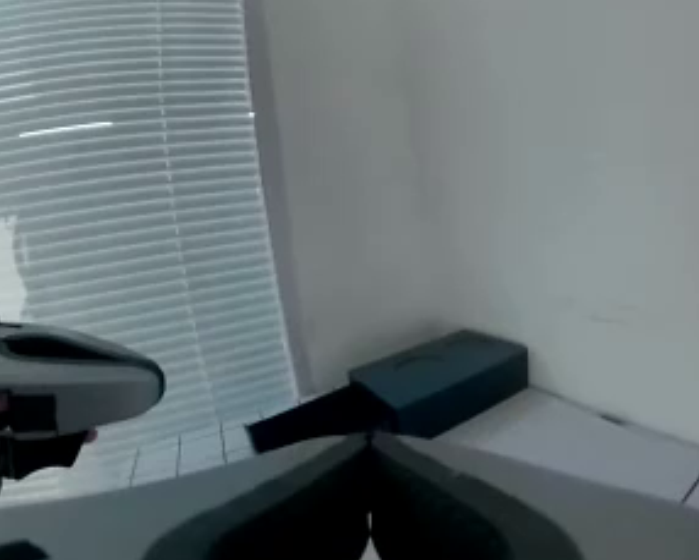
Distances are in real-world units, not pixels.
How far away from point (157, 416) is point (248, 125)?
51.9 centimetres

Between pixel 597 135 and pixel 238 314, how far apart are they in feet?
1.929

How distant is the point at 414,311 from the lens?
71.4 centimetres

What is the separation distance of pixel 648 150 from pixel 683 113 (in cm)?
5.3

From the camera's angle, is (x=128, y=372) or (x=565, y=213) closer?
(x=128, y=372)

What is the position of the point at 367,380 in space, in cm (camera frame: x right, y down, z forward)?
(2.5, 14.2, 51.5)

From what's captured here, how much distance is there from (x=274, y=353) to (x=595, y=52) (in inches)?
25.49

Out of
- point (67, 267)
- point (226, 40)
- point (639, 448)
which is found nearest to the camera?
point (639, 448)

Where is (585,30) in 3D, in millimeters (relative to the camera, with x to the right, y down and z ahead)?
(269, -286, 323)

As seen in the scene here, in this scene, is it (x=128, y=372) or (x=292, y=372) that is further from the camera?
(x=292, y=372)

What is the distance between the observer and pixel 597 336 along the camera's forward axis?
0.406 meters

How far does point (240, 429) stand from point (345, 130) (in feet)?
1.763

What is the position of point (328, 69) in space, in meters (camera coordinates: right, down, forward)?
(-0.042, -0.387, 0.621)

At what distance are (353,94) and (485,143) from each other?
274 millimetres

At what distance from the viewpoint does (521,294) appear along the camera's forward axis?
0.515m

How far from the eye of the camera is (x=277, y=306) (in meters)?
0.638

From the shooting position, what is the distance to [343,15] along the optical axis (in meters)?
0.619

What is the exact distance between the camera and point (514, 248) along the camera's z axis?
51.3cm

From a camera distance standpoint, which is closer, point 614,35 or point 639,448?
point 614,35

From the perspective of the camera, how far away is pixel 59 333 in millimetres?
197

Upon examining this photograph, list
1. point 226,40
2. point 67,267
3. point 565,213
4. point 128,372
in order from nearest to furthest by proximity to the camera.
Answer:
1. point 128,372
2. point 565,213
3. point 67,267
4. point 226,40

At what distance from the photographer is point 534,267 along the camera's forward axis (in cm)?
48.4

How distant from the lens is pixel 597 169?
36.4cm
